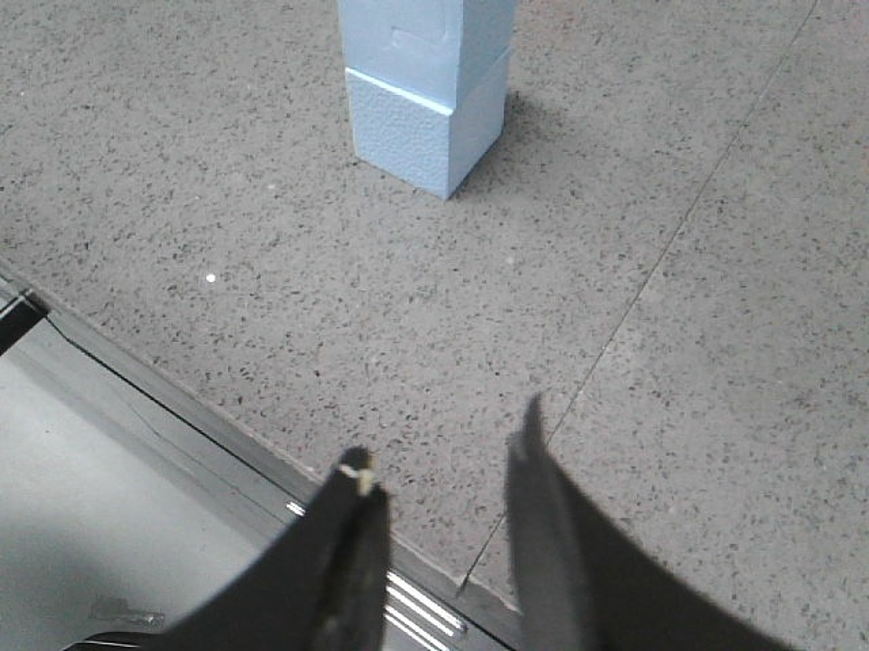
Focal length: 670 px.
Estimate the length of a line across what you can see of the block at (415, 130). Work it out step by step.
Real size ≈ 8.1 cm
Edges: (353, 138), (501, 121)
Size in pixels = √((501 − 353)² + (138 − 121)²) = 149 px
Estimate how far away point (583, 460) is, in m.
0.283
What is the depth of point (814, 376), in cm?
30.5
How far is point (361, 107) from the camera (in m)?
0.337
